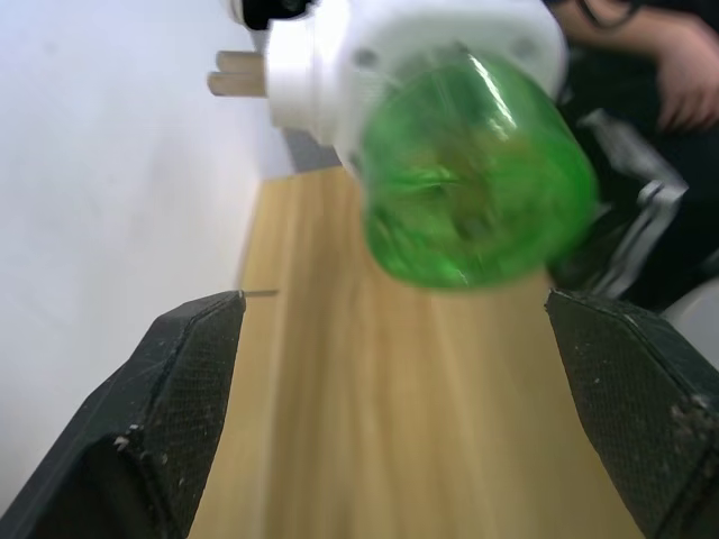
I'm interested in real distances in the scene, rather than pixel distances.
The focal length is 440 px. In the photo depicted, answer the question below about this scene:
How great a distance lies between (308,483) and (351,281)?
0.190 meters

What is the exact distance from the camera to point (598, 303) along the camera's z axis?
8.4 cm

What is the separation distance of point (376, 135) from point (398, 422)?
0.852 feet

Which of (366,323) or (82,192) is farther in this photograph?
(366,323)

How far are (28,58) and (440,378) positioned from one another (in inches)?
12.45

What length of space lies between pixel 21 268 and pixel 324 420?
8.49 inches

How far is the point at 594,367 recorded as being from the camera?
8.2 cm

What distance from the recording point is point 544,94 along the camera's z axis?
96mm

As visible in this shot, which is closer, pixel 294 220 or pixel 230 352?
pixel 230 352

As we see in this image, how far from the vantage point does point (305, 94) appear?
10.8cm

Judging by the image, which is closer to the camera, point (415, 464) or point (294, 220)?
point (415, 464)

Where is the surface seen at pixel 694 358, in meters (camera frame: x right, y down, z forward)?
(0.051, 0.014, 0.066)

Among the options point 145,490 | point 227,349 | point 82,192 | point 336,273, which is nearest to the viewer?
point 145,490

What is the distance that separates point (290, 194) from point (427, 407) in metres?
0.335

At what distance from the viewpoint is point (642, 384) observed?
0.069 meters

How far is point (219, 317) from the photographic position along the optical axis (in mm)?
85

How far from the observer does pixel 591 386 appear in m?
0.083

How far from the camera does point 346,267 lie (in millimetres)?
445

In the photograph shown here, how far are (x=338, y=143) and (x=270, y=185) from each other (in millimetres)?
475

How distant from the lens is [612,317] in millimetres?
78

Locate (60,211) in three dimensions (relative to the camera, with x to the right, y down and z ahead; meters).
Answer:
(-0.150, -0.029, 0.220)

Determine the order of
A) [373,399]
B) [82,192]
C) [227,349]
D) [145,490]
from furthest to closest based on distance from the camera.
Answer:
[373,399]
[82,192]
[227,349]
[145,490]

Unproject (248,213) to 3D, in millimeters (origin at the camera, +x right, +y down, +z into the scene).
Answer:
(-123, -61, 496)
